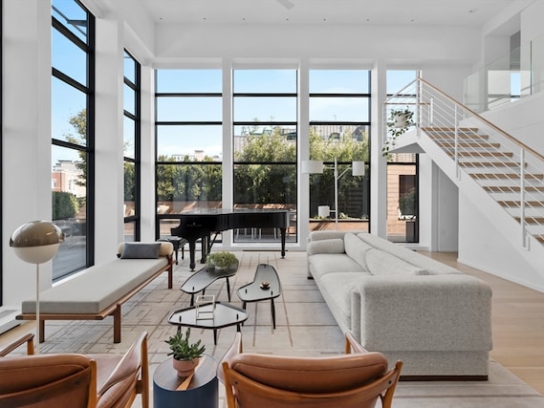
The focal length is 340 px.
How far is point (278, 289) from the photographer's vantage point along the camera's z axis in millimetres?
3654

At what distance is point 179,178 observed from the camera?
861 centimetres

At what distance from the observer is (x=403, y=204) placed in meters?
8.76

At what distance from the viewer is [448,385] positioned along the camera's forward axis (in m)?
2.49

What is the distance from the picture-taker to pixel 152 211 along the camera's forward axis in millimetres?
8382

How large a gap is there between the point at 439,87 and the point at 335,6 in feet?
10.8

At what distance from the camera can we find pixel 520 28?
7.23 metres

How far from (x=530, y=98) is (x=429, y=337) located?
4770 millimetres

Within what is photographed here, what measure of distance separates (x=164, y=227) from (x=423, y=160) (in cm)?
680

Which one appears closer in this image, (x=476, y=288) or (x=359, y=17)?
(x=476, y=288)

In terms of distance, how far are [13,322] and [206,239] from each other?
146 inches

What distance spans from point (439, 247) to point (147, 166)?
7.47m

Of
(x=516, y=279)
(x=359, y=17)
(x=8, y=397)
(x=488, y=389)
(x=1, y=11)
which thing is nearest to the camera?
(x=8, y=397)

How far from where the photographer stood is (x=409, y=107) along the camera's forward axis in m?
8.20

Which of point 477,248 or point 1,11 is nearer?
point 1,11

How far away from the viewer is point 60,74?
5070 mm

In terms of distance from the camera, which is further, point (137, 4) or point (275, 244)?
point (275, 244)

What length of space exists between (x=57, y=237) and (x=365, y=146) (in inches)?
310

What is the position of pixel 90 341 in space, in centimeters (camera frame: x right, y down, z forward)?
(-174, 132, 319)

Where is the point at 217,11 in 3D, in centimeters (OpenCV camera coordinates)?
(-123, -431, 753)

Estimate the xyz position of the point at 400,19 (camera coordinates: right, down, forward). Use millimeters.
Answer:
(3005, -4334, 7952)

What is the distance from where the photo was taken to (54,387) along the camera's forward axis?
120 cm

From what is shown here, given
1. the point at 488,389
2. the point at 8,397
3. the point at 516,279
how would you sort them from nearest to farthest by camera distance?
the point at 8,397 → the point at 488,389 → the point at 516,279
